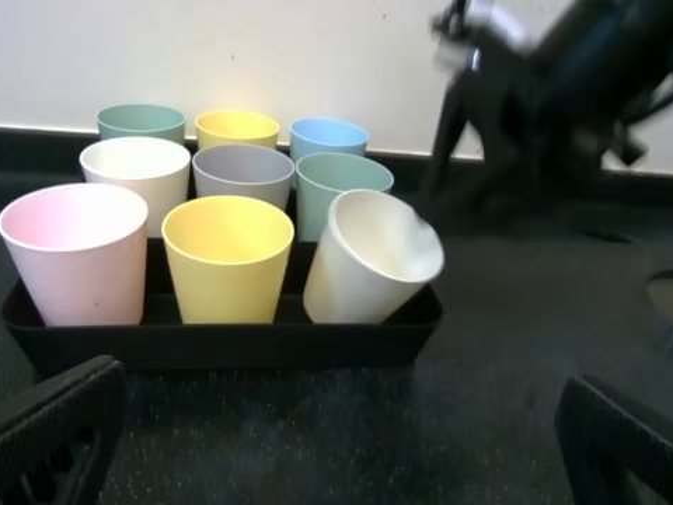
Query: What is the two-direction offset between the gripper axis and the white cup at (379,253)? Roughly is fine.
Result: The sideways and vertical offset from the gripper's axis to the white cup at (379,253) is 3 centimetres right and 6 centimetres down.
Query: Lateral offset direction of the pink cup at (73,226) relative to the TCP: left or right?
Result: Confirmed: left.
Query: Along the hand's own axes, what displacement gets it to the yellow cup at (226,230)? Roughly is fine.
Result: You'd move 7 centimetres left, 5 centimetres down and 20 centimetres forward.
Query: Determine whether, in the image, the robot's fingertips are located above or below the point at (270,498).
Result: The robot's fingertips appear above the point at (270,498) in the image.
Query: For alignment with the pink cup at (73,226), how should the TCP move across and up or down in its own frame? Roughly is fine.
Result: Aligning the claw with the pink cup at (73,226) in the tool frame takes 16 centimetres left and 3 centimetres down.
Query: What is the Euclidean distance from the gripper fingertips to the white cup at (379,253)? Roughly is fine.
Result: Looks like 21 centimetres.
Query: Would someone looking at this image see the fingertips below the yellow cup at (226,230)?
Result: Yes.
